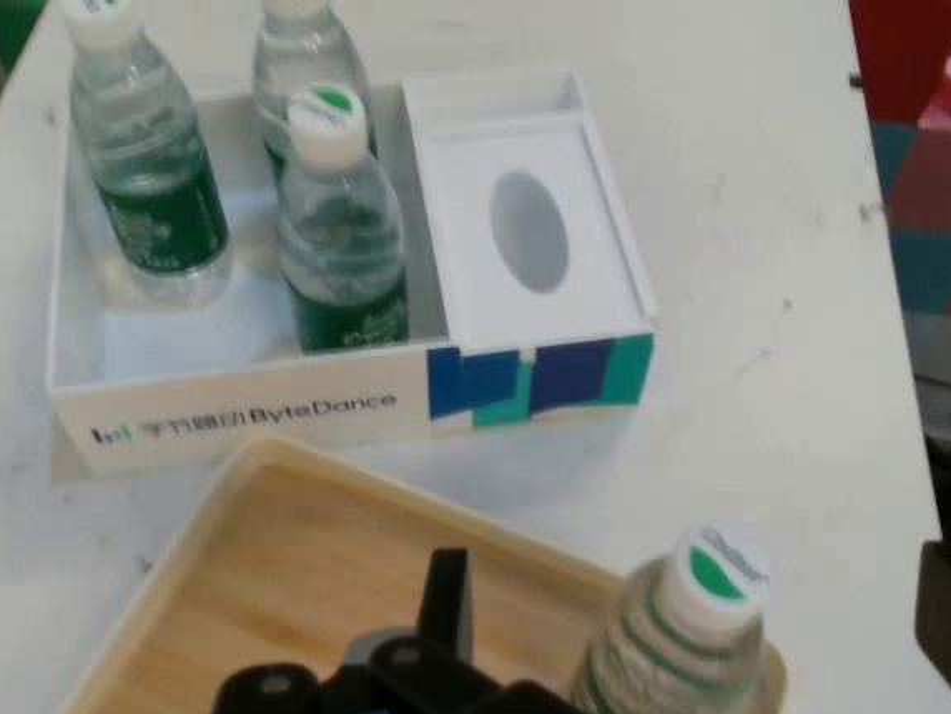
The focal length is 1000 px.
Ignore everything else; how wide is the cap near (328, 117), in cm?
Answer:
3.1cm
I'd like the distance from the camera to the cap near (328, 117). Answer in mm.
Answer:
415mm
